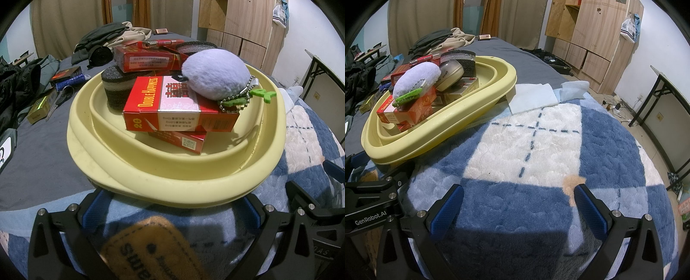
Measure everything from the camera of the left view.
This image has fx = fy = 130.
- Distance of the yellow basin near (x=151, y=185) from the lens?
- 6.6 centimetres
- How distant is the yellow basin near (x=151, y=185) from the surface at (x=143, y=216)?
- 3.9 centimetres
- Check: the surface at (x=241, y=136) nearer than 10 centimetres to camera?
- nope
